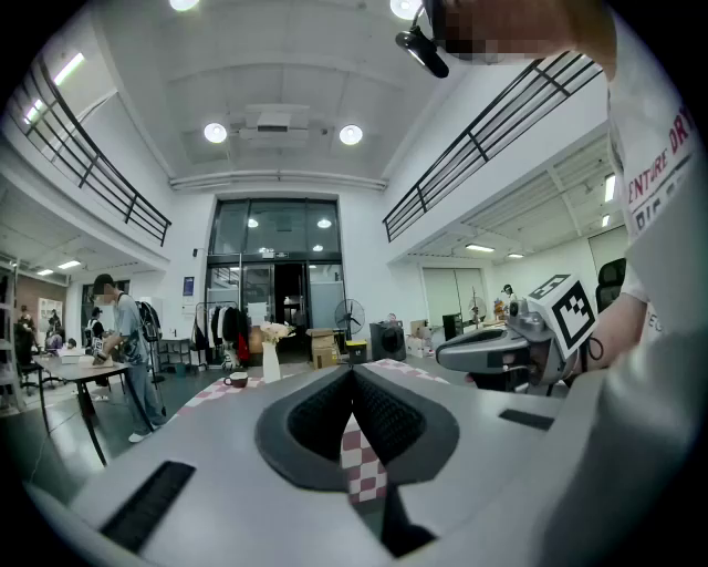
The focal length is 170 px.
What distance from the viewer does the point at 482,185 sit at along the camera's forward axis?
5.601 ft

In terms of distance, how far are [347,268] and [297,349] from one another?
2333 millimetres

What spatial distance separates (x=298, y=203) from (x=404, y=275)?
11.212ft

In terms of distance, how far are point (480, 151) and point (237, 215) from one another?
198.36 inches

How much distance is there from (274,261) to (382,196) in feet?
11.480

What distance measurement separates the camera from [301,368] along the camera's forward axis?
307.7cm

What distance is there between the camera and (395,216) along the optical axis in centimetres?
375.6

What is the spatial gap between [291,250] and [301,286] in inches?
34.94

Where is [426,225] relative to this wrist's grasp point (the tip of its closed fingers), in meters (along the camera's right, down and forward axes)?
(1.428, -1.154, 2.734)

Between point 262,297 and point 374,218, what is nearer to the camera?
point 262,297

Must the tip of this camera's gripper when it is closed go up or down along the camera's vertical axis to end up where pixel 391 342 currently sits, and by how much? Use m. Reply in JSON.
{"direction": "down", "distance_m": 1.102}

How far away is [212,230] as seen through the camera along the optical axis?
10.651 feet

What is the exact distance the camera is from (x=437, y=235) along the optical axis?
2.793 metres

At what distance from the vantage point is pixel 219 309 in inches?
108.27

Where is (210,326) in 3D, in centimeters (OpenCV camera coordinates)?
(-261.6, 78.9, 258.0)

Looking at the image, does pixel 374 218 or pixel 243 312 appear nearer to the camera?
pixel 243 312

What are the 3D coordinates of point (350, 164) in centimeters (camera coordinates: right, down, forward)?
(2.7, -328.0, 398.2)

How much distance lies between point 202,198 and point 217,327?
3114mm

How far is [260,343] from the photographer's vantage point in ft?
10.834

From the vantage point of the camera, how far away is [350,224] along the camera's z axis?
4062mm

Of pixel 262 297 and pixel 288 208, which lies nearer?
pixel 262 297

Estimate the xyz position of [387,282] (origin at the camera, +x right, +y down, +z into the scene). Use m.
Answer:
(0.942, -0.037, 4.011)

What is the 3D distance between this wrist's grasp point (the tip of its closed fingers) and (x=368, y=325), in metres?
3.625

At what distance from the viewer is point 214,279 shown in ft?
10.462

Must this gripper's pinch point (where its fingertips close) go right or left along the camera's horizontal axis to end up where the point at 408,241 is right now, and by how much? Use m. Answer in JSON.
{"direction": "right", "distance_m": 1.250}
